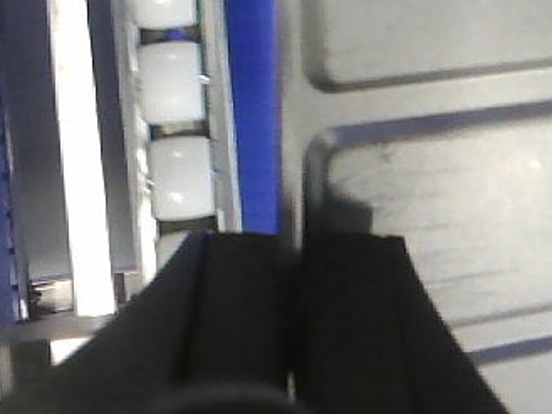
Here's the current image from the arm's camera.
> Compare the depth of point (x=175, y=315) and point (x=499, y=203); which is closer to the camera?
point (x=175, y=315)
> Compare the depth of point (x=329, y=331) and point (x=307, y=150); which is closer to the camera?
point (x=329, y=331)
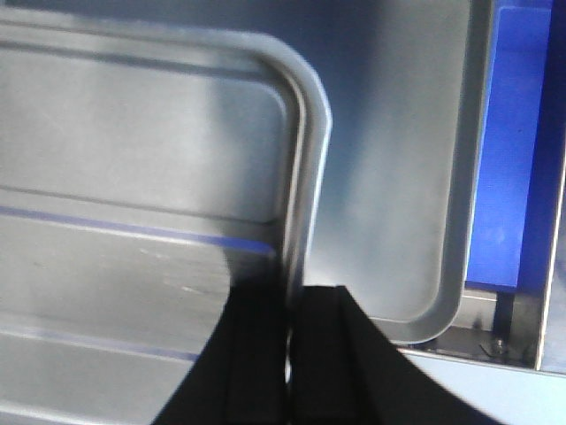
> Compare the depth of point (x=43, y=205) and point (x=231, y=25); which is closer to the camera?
point (x=43, y=205)
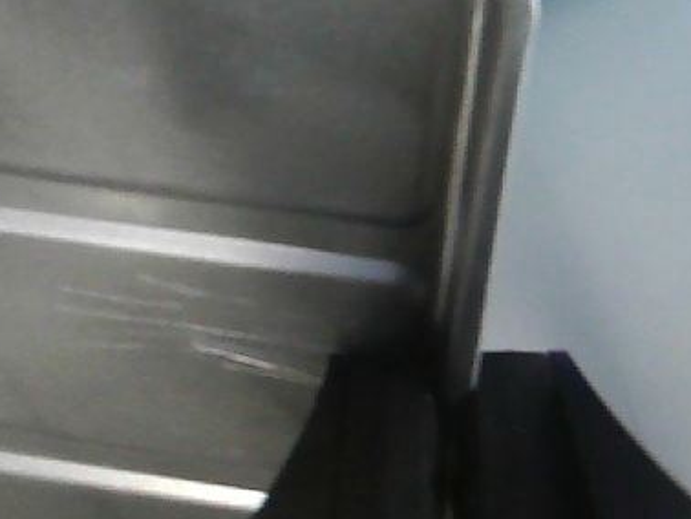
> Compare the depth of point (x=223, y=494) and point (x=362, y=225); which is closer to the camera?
point (x=362, y=225)
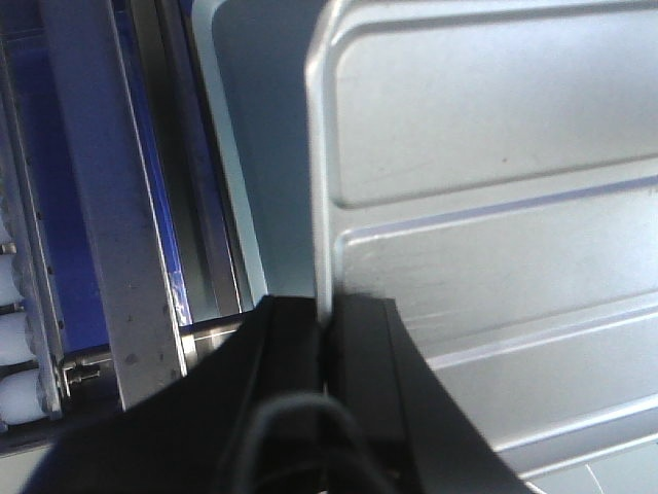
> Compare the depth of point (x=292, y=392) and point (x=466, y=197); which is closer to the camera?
point (x=292, y=392)
